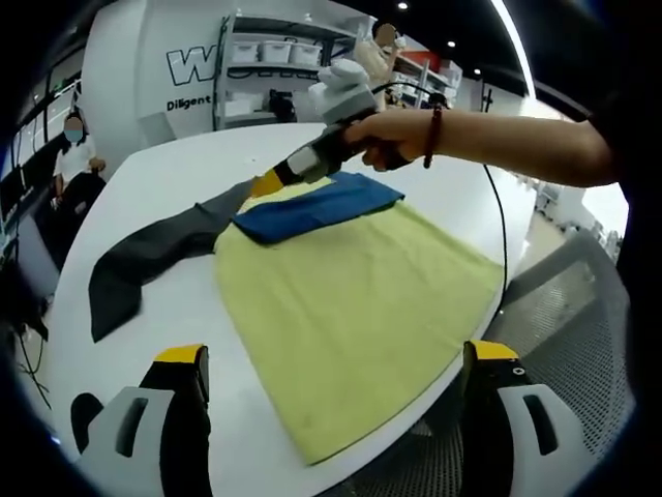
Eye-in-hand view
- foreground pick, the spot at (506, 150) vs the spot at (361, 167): the spot at (506, 150)
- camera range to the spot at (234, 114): 1.604m
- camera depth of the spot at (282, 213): 0.320m
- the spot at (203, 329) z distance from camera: 0.167m
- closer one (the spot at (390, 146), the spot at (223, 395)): the spot at (223, 395)
